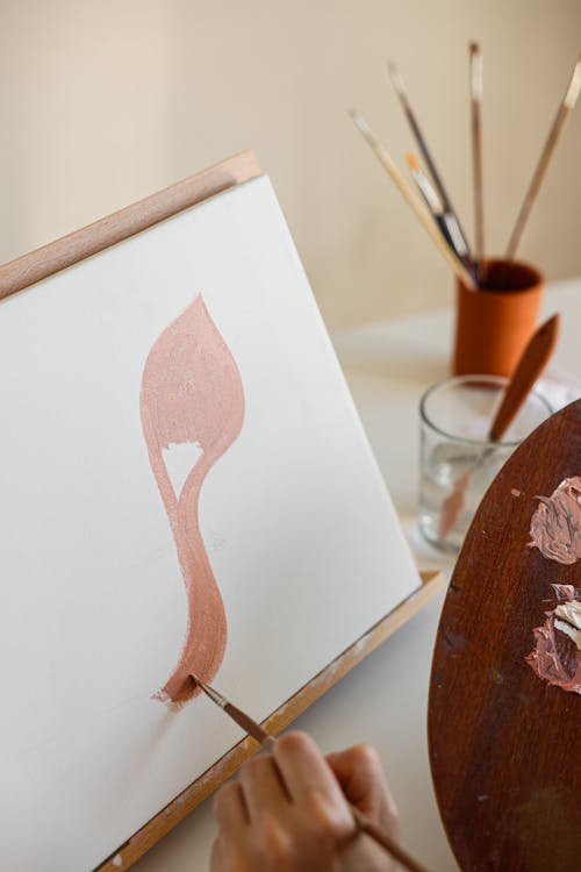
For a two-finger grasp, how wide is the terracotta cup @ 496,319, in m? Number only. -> 0.06
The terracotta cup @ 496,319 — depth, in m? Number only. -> 1.24
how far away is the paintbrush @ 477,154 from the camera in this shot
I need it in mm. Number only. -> 1249
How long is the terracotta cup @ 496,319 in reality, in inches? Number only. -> 4
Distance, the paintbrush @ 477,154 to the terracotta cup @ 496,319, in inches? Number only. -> 5
